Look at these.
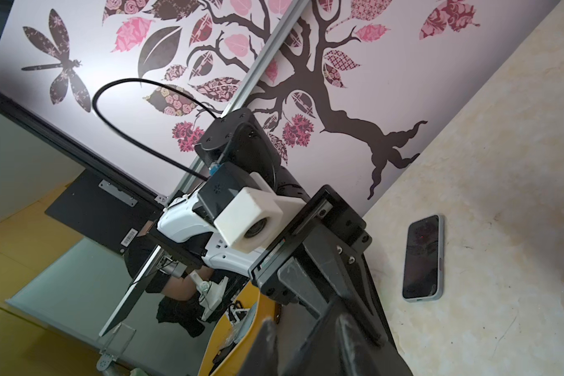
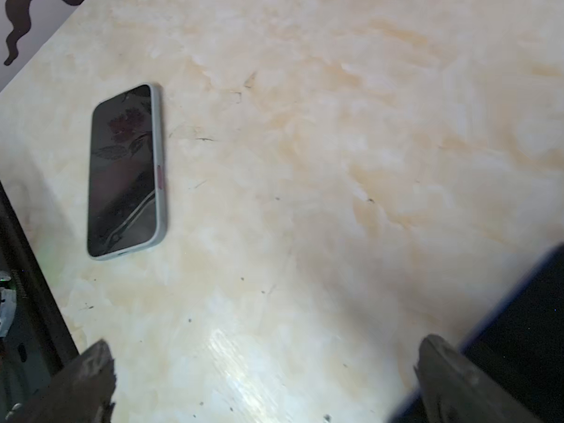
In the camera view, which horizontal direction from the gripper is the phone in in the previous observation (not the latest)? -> right
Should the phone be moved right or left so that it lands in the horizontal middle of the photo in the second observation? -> right
